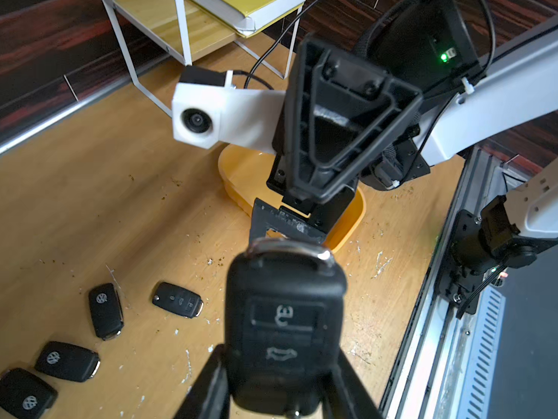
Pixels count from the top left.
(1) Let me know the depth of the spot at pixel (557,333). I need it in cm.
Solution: 45.7 cm
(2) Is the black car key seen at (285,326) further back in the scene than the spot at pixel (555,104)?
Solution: no
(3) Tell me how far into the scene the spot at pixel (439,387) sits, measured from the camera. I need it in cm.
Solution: 37.9 cm
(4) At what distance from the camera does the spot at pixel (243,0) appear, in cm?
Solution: 38.7 cm
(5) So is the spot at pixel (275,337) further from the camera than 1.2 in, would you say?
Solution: yes
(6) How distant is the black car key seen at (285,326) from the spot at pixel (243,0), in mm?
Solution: 460 mm
